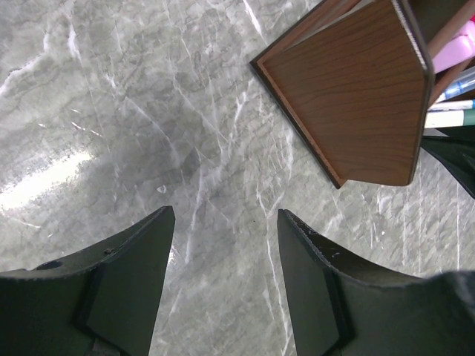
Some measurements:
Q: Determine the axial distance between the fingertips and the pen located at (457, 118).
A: 107 mm forward.
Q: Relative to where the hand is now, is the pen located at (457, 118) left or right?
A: Right for the pen located at (457, 118).
